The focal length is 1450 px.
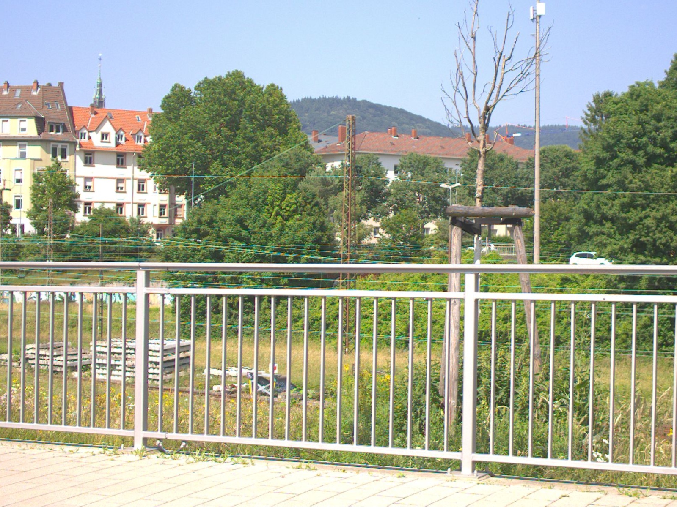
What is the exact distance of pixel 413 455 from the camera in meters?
9.25

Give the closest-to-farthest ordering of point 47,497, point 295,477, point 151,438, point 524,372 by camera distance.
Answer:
1. point 47,497
2. point 295,477
3. point 151,438
4. point 524,372

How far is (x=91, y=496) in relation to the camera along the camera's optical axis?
865cm

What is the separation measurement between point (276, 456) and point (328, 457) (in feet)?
2.14

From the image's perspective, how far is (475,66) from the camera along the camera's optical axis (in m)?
10.9

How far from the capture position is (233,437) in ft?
37.1

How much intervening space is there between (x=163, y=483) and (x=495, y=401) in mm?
2830

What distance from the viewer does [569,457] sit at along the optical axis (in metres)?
9.87

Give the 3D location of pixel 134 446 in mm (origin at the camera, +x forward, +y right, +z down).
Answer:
(10933, -1538, 1448)

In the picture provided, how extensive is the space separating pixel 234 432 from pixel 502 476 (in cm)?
293

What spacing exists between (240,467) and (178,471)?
0.41 m

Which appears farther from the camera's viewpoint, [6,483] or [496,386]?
[496,386]

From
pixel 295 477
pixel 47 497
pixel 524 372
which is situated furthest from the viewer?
pixel 524 372

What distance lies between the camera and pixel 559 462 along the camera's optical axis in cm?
989

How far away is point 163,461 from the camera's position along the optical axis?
32.4 ft

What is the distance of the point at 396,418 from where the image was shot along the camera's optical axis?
10.7 meters

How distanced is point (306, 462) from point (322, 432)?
1.08 metres

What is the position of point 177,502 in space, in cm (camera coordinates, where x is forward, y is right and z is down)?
(839, -93, 143)

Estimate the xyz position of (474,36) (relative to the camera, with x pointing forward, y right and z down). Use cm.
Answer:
(1093, 103, -163)

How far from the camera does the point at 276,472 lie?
9365mm

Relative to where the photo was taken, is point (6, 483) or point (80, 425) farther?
point (80, 425)

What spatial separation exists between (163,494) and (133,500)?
8.1 inches

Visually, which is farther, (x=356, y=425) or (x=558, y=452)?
(x=356, y=425)
